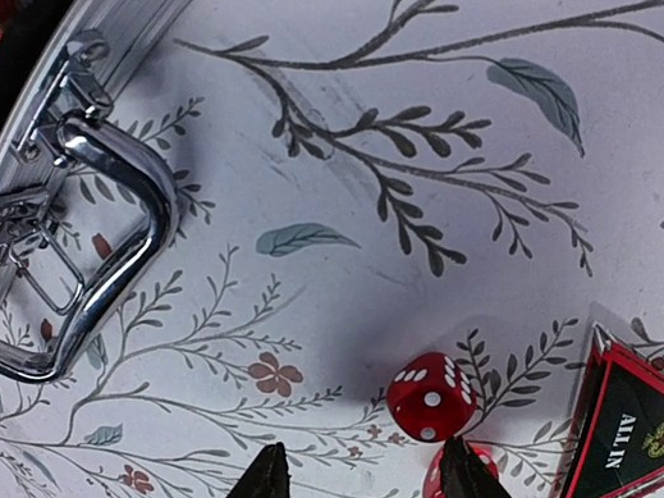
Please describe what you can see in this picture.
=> I see red dice with white pips on a pale, leaf-patterned surface, with a black and red item reading "ALL IN" at the right, a metal case edge with a shiny handle at the left, and dark gripper tips at the bottom.
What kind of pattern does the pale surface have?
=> It has a botanical pattern of leafy branches, with a few small reddish-brown flowers.
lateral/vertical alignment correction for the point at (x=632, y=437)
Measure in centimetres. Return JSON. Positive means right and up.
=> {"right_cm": 7.3, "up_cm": -0.1}
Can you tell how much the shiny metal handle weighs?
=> No, I can't tell its weight from a photo.
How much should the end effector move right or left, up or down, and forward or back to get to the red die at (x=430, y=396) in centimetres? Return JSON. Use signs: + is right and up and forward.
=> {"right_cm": 1.4, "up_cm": 1.8, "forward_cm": 0.5}
